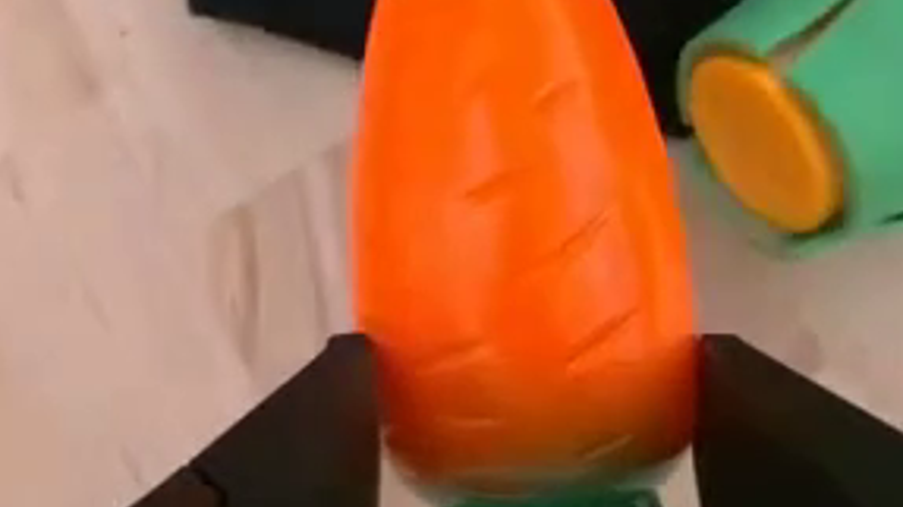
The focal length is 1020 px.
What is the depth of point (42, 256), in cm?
20.3
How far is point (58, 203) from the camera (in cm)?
20.4
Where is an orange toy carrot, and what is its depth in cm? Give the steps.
Location: (517, 222)
Opposite edges: (355, 296), (683, 259)
Apparent size = √((683 − 355)² + (296 − 259)²) = 330 px
Actual size ≈ 3.3 cm
Depth = focal length × actual size / apparent size = 1020 × 3.3 / 330 = 10.2 cm
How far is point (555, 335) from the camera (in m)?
0.10
